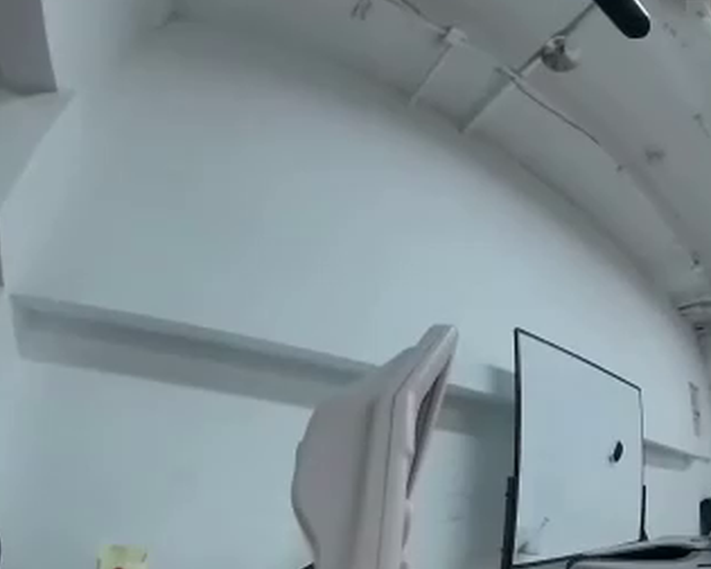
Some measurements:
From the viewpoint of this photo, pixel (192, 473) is 85.9 cm away.
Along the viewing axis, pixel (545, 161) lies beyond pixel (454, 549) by 114.8 cm.
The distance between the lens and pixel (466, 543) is 108.3 cm.
